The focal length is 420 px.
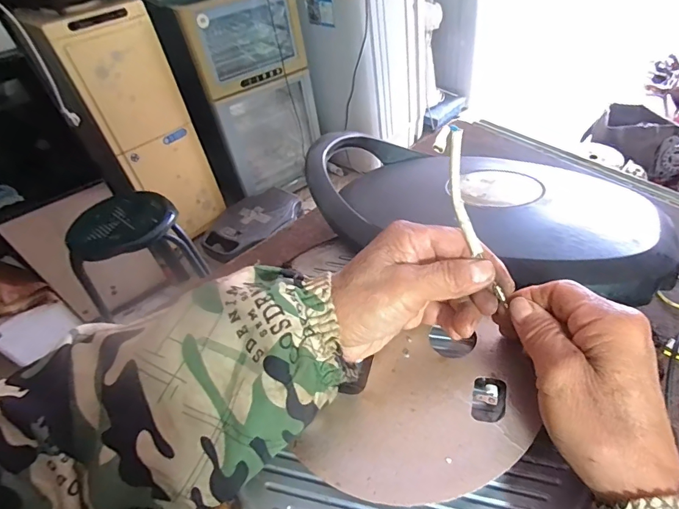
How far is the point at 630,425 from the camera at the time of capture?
0.183 metres

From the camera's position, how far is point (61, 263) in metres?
1.356

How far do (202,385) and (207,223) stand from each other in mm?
1741

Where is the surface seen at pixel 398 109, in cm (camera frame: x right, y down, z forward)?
(28.6, -67.2, 199.7)

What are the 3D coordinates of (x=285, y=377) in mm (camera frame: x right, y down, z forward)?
(-29, 70, 237)

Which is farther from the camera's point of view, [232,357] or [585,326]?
[232,357]

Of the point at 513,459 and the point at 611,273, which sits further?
the point at 611,273

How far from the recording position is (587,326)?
0.214 metres

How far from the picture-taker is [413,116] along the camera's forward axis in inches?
84.57

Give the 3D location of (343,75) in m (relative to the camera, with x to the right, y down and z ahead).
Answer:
(0.031, -0.746, 1.829)

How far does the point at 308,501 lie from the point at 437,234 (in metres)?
0.189

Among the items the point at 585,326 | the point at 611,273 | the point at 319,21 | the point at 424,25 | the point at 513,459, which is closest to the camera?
the point at 585,326

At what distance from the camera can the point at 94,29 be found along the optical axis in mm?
1334

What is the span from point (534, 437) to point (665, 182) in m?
2.313

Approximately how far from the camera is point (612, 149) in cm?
191.3

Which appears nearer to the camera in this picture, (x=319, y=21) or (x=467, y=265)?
(x=467, y=265)

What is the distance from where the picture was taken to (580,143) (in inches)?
80.19

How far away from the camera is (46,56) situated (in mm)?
1228

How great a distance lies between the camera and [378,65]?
1814 mm

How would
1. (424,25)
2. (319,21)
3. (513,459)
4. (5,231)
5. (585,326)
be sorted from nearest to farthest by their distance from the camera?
1. (585,326)
2. (513,459)
3. (5,231)
4. (319,21)
5. (424,25)

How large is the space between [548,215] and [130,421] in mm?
358

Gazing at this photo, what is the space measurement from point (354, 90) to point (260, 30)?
46.8 cm

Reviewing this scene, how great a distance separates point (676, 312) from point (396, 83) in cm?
176.6
